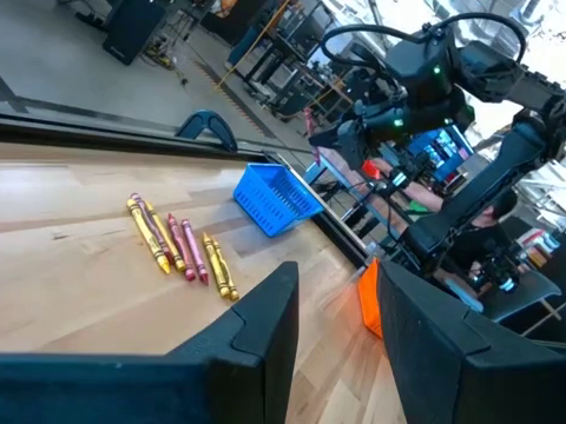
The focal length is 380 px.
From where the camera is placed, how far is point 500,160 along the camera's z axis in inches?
25.41

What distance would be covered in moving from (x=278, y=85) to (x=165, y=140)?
458.3cm

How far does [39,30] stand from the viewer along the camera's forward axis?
8.410 feet

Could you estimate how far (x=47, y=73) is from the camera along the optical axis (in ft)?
7.300

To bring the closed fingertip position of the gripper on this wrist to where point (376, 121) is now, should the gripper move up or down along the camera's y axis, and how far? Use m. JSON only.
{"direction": "up", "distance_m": 0.138}

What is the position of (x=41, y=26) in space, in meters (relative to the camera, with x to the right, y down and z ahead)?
(-1.588, -1.228, 2.621)

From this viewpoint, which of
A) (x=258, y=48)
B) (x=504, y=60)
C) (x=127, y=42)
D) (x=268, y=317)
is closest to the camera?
(x=268, y=317)

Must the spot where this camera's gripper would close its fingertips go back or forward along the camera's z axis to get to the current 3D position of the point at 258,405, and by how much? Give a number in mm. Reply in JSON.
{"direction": "back", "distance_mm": 56}

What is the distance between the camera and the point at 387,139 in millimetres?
504

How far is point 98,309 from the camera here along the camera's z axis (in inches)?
11.10

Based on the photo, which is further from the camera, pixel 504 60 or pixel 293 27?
pixel 293 27

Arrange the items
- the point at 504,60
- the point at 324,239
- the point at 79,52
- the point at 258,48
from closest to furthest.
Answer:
1. the point at 504,60
2. the point at 324,239
3. the point at 79,52
4. the point at 258,48

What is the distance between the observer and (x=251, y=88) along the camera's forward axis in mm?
4937

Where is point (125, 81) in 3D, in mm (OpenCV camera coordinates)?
(-1171, -974, 2932)

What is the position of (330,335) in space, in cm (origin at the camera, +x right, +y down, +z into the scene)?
(6.2, 15.8, 48.4)

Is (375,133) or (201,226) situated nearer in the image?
(201,226)

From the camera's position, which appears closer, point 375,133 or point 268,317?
point 268,317

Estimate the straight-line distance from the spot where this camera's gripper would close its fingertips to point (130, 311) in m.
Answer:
0.240

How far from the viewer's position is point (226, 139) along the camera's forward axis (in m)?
0.668

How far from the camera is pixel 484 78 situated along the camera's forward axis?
0.432 m

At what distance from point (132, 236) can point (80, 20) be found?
3594mm

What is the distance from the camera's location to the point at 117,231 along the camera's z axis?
1.169 ft

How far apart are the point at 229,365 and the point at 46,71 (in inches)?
105.95

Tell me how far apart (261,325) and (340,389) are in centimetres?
39.0

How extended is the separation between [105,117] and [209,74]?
2795 millimetres

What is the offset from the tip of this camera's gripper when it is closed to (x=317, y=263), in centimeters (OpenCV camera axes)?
(4.2, 6.6, 52.7)

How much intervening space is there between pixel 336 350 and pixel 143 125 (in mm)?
2486
